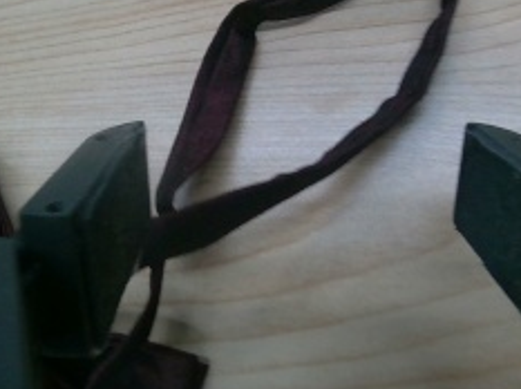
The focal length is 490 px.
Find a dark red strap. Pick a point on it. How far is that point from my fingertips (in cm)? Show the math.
Where the fingertips would meet: at (303, 157), depth: about 11.2 cm
Dark red strap: at (188, 229), depth: about 13.9 cm
Ahead = object depth - fingertip depth = 13.9 - 11.2 = 2.7 cm
Right of the fingertips: about -3.1 cm
Down from the fingertips: about 2.2 cm
Total distance = sqrt(ahead^2 + right^2 + down^2) = sqrt(2.7^2 + (-3.1)^2 + 2.2^2) = 4.7 cm
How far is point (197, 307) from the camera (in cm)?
14.2
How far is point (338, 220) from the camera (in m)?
0.14
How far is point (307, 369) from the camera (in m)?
0.13
